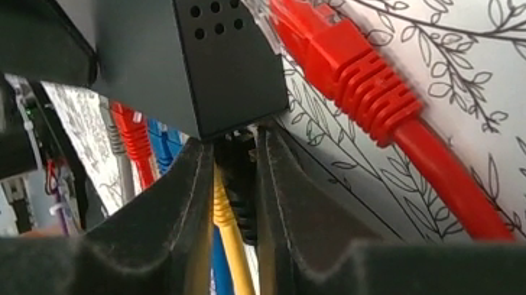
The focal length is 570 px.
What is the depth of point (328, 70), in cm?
10.3
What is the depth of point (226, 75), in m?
0.13
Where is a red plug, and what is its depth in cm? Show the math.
Position in the image: (324, 42)
Endpoints: (361, 126), (404, 81)
Apparent span = √((404 − 361)² + (126 − 81)²) = 62 px
Actual span ≈ 1.1 cm
Depth = focal length × actual span ÷ apparent span = 570 × 1.1 ÷ 62 = 10.1 cm
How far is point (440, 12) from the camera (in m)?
0.09
